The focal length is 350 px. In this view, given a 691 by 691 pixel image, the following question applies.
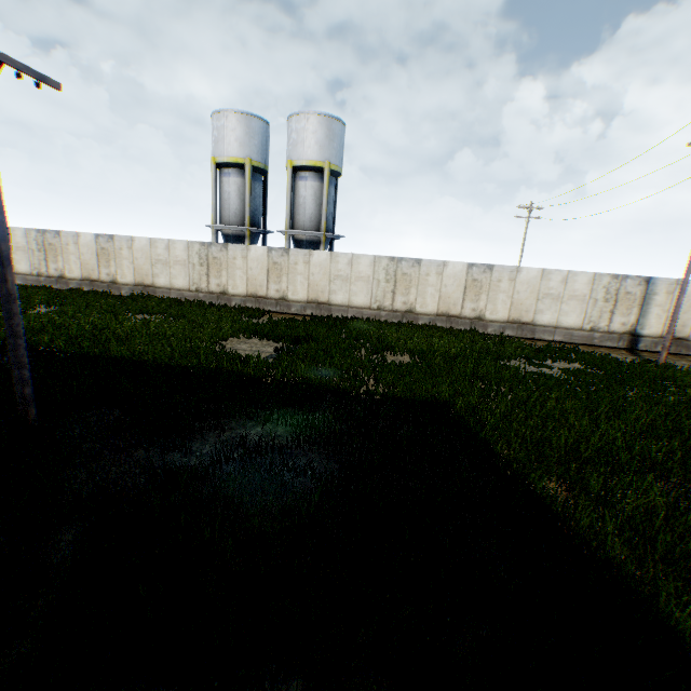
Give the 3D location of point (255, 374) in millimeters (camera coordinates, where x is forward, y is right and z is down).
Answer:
(9148, -2387, 758)

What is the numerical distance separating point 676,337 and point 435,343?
13130mm

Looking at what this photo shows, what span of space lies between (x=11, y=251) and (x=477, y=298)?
17905 mm

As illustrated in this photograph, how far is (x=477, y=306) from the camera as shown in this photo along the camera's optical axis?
18484 mm

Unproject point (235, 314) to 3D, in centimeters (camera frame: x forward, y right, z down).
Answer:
(1680, -533, -150)

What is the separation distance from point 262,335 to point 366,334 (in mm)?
4467

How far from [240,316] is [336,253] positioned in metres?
6.30

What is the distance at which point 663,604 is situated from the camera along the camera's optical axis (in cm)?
354

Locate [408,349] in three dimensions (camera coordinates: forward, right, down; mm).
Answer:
(13312, 2434, 146)

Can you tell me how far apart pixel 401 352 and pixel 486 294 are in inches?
292

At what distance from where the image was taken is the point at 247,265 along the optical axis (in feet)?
65.6

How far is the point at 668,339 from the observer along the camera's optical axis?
14.0 metres

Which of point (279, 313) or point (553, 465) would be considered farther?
point (279, 313)

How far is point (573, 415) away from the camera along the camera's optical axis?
799 cm

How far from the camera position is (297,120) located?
2322cm

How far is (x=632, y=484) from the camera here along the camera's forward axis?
5.75m

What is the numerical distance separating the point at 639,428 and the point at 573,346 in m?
11.3

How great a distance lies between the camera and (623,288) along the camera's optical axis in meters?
17.2

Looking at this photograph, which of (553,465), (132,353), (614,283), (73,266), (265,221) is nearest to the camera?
(553,465)

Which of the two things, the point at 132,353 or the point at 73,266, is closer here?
the point at 132,353

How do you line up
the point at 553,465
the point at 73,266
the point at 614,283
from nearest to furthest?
the point at 553,465
the point at 614,283
the point at 73,266

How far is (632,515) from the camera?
16.0ft

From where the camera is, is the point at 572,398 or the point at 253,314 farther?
the point at 253,314
